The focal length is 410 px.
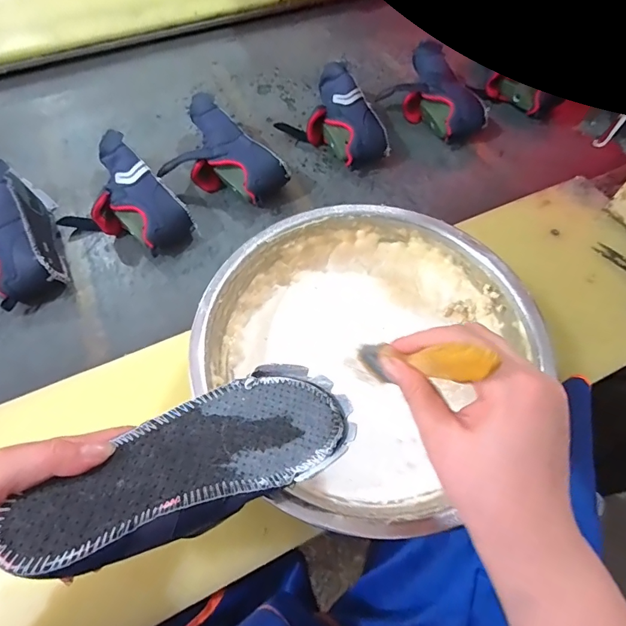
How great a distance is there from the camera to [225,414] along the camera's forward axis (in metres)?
0.30

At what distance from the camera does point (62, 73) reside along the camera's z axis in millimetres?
873

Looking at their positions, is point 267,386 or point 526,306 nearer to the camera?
point 267,386

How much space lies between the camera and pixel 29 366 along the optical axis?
0.54m

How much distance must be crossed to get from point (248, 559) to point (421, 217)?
39.8 cm

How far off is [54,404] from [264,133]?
1.902 feet

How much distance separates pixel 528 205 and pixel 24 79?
100.3cm

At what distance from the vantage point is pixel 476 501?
0.673 feet

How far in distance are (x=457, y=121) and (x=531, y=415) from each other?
68.3cm

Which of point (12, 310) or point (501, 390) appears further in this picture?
point (12, 310)

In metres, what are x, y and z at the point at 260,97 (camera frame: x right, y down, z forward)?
(-0.107, -0.435, 0.834)

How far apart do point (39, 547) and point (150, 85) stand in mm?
893

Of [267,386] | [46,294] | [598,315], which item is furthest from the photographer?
[46,294]

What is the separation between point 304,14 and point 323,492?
1.09 m

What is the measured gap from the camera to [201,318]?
410mm

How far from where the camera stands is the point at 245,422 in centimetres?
29.6

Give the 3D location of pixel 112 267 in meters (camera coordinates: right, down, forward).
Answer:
(-0.299, -0.067, 0.615)

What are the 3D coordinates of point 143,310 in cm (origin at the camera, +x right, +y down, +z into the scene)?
(-23.1, -0.4, 56.3)

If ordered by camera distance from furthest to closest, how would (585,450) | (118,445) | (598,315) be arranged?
1. (598,315)
2. (585,450)
3. (118,445)

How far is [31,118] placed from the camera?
792 millimetres

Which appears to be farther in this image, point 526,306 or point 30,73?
point 30,73

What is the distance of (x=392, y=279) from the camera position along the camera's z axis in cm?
51.4

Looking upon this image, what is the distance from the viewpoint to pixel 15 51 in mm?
858
